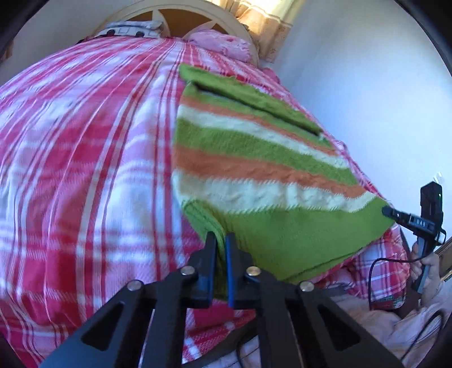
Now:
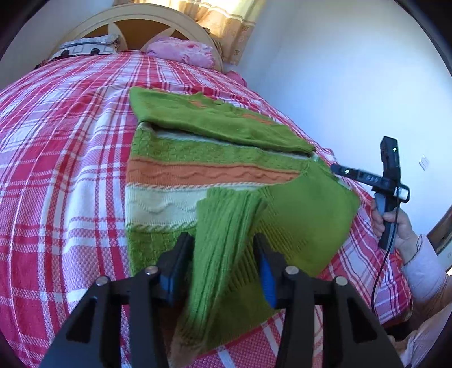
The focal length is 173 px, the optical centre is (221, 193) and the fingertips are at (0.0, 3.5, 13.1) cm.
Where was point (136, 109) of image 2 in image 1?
[185, 76]
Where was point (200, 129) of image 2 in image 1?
[229, 94]
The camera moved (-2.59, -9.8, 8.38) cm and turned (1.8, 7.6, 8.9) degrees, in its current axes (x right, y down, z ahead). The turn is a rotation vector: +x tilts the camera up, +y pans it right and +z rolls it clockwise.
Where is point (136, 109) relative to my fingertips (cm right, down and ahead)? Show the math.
Same point in image 1: (185, 76)
Lens distortion: too large to triangulate
Depth by eye: about 20.9 cm
Right of the camera: about -12.4 cm
Down from the camera: about -12.1 cm
From the fingertips = (right, down, depth) - fingertips = (-12.4, -12.1, 20.9) - (0.0, 3.5, 13.1) = (-12.4, -15.6, 7.8) cm
Between the fingers? no
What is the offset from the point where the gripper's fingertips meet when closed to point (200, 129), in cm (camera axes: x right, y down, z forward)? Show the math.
Same point in image 1: (229, 94)
Lens distortion: too large to triangulate
Depth by eye: about 22.6 cm
Right of the camera: about -2.9 cm
Down from the camera: about -8.7 cm
From the fingertips = (right, down, depth) - fingertips = (-2.9, -8.7, 22.6) - (0.0, 3.5, 13.1) = (-2.9, -12.2, 9.5) cm
Between the fingers? no
